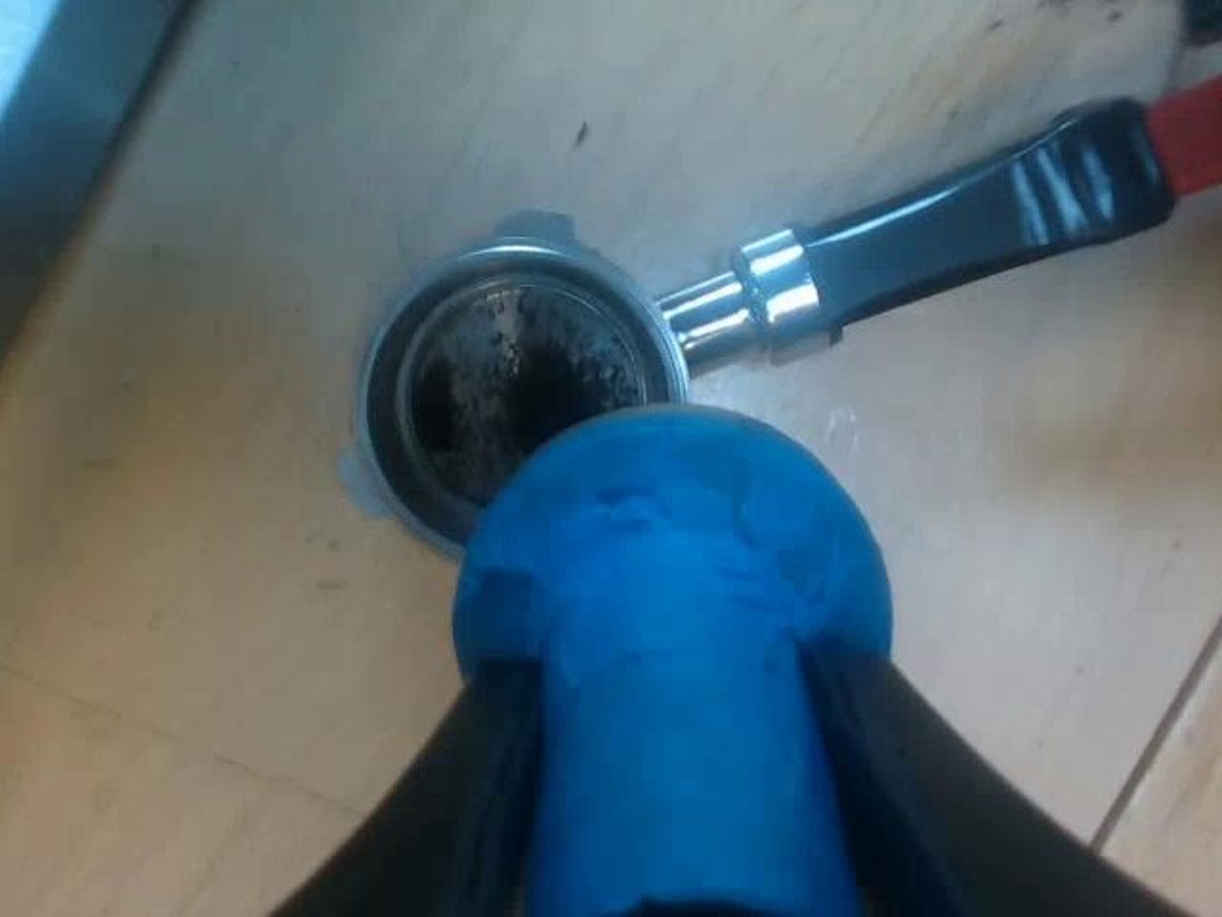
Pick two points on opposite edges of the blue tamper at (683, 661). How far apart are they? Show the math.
Actual size ≈ 4.3 cm
Edge pixels: (459, 661), (886, 661)
Apparent size = 886 - 459 = 427 px
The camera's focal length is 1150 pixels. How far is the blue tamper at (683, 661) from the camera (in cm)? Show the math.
Distance from the camera = focal length · actual size / apparent size = 1150 · 4.3 / 427 = 11.6 cm
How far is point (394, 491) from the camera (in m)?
0.223
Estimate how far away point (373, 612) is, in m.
0.243
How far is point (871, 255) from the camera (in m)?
0.229
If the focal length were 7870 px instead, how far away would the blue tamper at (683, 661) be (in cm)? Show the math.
Distance from the camera = focal length · actual size / apparent size = 7870 · 4.3 / 427 = 79.3 cm
